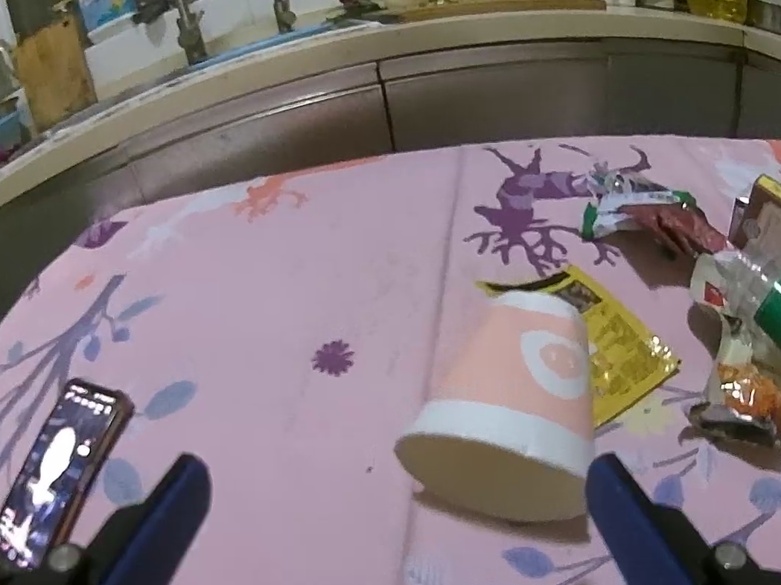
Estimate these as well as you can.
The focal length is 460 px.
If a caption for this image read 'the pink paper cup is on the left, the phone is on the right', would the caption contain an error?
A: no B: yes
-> B
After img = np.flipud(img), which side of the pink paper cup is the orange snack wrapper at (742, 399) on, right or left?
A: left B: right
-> B
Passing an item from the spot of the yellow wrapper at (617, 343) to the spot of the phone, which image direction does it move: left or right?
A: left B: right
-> A
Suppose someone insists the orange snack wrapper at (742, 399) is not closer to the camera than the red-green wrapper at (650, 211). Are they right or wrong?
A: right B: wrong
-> B
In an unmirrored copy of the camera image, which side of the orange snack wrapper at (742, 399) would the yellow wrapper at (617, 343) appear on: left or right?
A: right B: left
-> B
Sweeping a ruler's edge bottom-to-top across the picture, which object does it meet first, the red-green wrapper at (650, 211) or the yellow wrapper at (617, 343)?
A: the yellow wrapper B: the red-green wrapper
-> A
